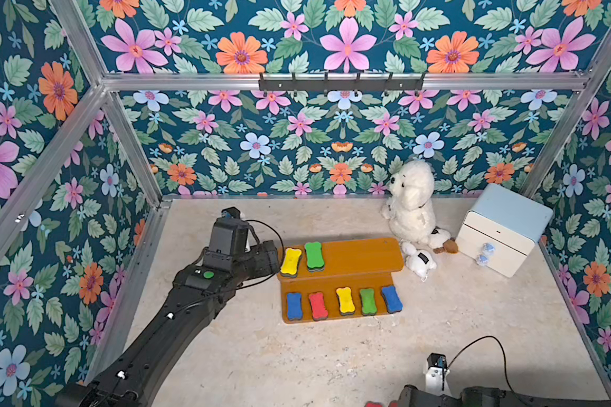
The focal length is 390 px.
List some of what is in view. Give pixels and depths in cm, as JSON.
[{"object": "green eraser lower shelf", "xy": [368, 308], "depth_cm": 94.7}, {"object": "yellow eraser lower shelf", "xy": [347, 304], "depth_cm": 95.8}, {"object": "white three drawer cabinet", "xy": [513, 224], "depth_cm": 96.7}, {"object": "large cream plush dog", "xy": [410, 207], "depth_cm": 99.0}, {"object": "small brown white plush toy", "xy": [440, 240], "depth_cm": 109.1}]
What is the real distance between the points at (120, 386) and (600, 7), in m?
1.138
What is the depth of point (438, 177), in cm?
121.8
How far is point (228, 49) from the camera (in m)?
0.910
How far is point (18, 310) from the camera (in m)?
0.740
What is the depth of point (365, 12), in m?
0.842
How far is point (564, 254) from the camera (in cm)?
108.3
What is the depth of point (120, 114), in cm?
102.0
